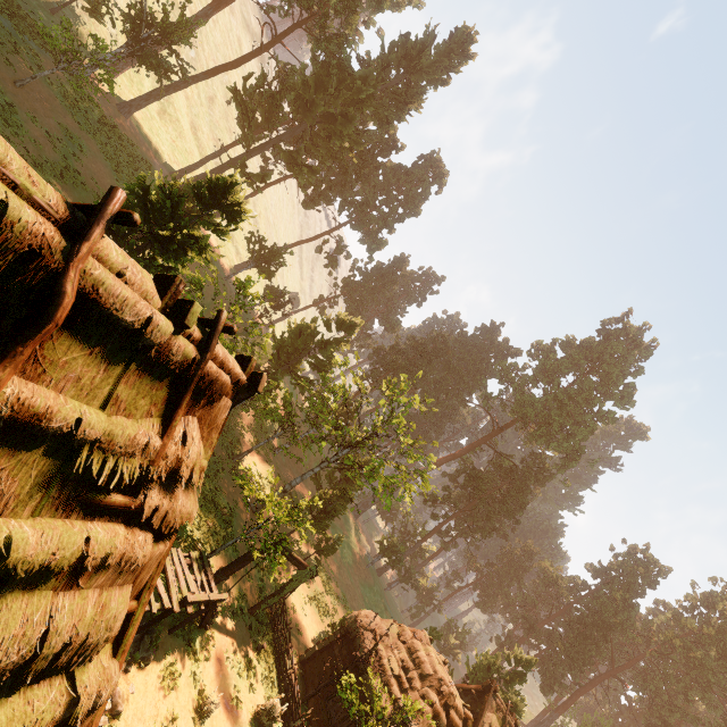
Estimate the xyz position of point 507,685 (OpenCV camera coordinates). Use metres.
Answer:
(13.82, 30.98, 34.97)

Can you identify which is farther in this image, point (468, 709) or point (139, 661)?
point (468, 709)

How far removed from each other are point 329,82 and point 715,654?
76652 mm

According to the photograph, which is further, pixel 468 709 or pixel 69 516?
pixel 468 709

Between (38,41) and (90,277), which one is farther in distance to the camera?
(38,41)

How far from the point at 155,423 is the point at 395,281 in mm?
53710

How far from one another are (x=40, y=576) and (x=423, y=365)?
5232cm

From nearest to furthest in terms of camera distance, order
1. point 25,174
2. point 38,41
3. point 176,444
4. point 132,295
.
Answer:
point 25,174 → point 132,295 → point 176,444 → point 38,41

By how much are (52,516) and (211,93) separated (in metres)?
68.5

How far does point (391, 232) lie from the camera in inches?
1857

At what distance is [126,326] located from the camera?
145 inches

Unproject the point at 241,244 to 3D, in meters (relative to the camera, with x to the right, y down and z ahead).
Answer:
(-17.76, -17.27, 52.88)

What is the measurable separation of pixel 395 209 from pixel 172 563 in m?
43.9

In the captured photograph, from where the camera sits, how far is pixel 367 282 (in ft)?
171

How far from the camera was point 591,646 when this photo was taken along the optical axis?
49.8 meters

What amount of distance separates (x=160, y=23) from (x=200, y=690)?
127 ft

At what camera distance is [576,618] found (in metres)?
51.6

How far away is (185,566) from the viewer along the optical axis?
1133 cm

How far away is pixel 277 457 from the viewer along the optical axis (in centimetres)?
3866

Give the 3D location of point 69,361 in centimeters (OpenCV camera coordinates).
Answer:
(-271, -2, 336)

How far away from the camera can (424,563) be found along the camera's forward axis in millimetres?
56969

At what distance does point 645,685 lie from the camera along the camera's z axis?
1794 inches

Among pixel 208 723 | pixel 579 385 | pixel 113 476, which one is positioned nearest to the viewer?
pixel 113 476
